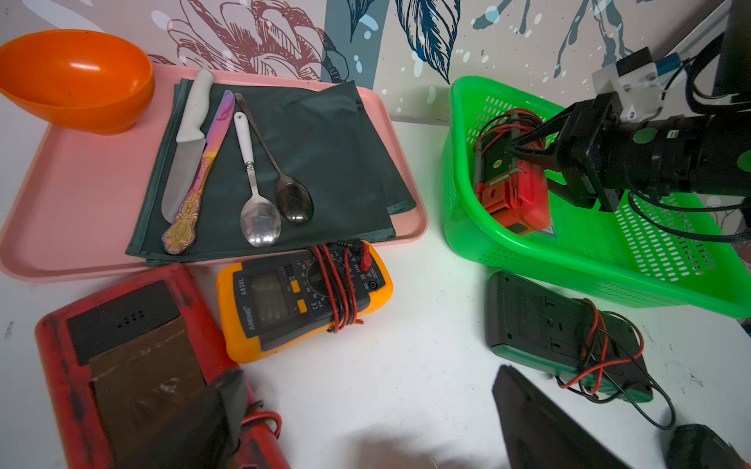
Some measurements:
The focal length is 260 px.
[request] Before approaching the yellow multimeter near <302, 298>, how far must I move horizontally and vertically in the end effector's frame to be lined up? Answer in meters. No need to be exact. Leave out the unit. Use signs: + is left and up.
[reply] [+0.05, -0.05]
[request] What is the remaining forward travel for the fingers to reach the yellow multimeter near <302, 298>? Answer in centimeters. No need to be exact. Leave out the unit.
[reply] 10
